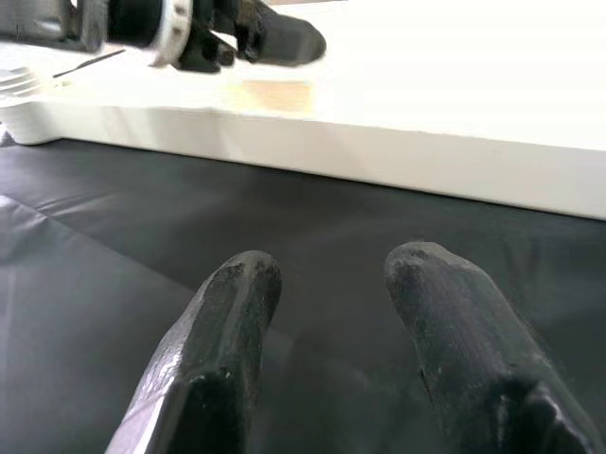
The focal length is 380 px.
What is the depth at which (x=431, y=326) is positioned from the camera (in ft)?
0.240

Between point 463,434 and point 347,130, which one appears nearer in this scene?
point 463,434

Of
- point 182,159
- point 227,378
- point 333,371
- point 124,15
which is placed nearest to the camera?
point 227,378

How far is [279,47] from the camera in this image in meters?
0.219

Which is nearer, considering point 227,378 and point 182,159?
point 227,378

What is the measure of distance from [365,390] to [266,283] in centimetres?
5.8

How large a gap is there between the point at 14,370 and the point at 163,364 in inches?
5.13

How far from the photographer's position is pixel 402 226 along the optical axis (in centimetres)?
17.6

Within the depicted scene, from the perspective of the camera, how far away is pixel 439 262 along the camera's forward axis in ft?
0.262

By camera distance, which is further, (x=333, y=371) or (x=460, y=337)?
(x=333, y=371)

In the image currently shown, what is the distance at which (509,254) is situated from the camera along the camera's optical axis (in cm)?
15.4

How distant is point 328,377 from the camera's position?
0.393 ft

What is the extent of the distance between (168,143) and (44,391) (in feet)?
0.614

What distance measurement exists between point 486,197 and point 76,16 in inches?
7.76

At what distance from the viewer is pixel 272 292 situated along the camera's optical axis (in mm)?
88

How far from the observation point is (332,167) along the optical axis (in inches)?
8.63

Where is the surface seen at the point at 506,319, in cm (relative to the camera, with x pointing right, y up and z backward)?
(3.4, -1.6, -6.5)

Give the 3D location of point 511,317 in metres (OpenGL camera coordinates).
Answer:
(0.036, -0.016, -0.065)

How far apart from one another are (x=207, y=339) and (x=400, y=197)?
155 millimetres

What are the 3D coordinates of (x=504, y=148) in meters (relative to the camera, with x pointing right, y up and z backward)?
(0.087, 0.032, -0.166)

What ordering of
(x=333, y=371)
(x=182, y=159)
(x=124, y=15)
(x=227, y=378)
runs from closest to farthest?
(x=227, y=378)
(x=333, y=371)
(x=124, y=15)
(x=182, y=159)

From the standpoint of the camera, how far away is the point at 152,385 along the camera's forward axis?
6.0 centimetres

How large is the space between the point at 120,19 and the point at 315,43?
11.2cm
